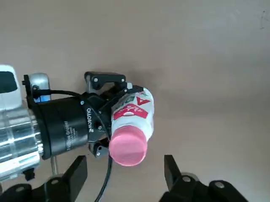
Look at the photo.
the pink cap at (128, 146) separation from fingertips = 1.5 cm.
